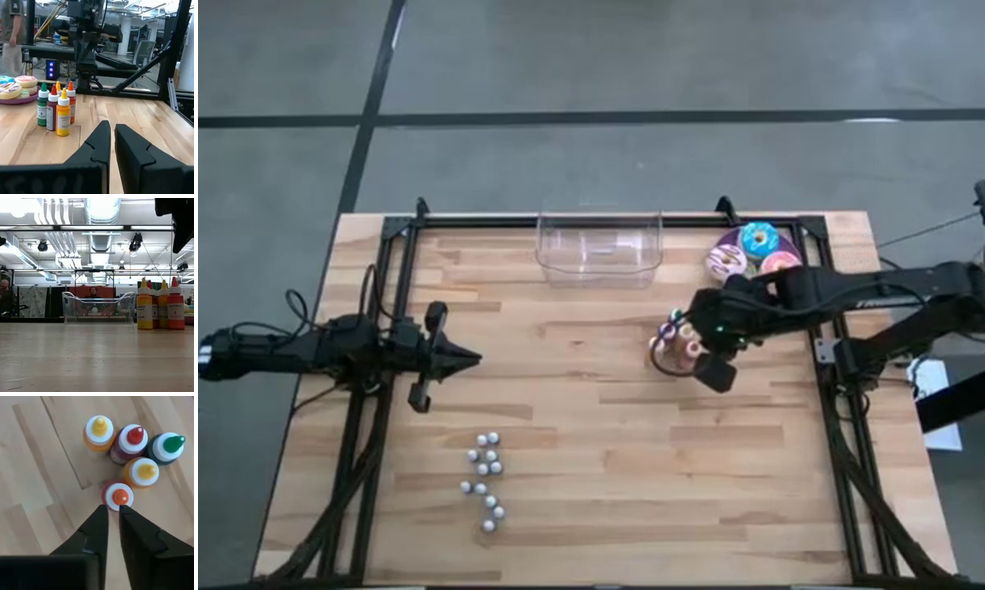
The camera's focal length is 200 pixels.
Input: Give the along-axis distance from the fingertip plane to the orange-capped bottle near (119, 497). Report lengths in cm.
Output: 7.2
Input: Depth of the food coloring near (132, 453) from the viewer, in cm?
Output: 19.8
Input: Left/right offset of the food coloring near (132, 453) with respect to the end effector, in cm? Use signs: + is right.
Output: +2.4
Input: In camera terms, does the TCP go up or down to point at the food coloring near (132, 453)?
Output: up
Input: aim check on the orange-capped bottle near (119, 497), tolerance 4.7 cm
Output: yep
